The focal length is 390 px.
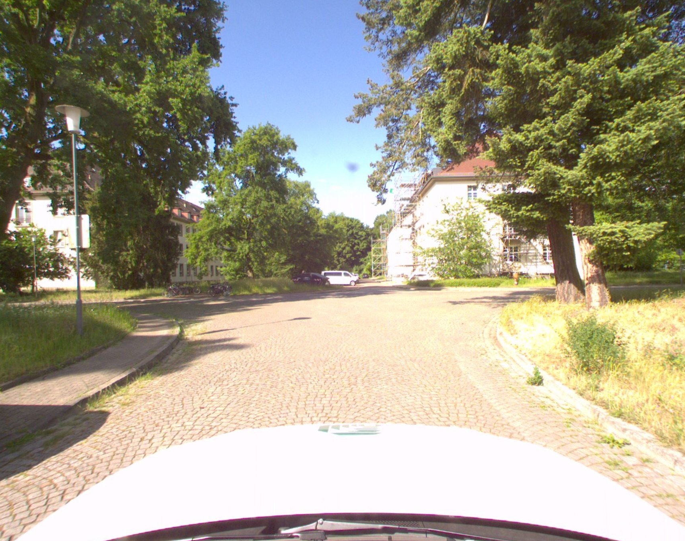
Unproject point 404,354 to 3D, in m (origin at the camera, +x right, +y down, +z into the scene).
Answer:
(1.15, 1.52, 7.09)

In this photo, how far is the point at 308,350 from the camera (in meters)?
7.69

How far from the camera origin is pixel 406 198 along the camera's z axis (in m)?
59.8

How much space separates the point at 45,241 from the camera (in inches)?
1452

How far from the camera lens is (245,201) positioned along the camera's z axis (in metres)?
50.6

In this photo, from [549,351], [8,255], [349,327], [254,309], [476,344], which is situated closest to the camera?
[549,351]

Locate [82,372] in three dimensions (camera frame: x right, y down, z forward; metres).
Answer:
(-4.24, 1.65, 6.34)

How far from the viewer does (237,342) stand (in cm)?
897

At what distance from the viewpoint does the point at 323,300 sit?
20.9 m

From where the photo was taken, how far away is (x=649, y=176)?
13357mm

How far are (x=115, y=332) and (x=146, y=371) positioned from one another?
11.8 ft

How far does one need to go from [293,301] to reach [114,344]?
12.4 metres

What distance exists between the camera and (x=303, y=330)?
405 inches

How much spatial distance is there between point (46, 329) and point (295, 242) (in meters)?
60.4

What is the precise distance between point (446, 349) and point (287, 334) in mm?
3971

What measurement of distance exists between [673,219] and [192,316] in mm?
18497

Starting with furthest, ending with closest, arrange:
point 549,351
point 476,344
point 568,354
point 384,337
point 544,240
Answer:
1. point 544,240
2. point 384,337
3. point 476,344
4. point 549,351
5. point 568,354

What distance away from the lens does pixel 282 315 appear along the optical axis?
14231 mm

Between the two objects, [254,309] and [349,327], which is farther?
[254,309]

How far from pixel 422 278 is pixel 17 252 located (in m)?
38.8

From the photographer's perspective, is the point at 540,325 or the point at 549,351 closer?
the point at 549,351

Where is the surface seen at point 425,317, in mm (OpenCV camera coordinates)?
(2706, 1506, 12599)

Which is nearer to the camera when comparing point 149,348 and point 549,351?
point 549,351
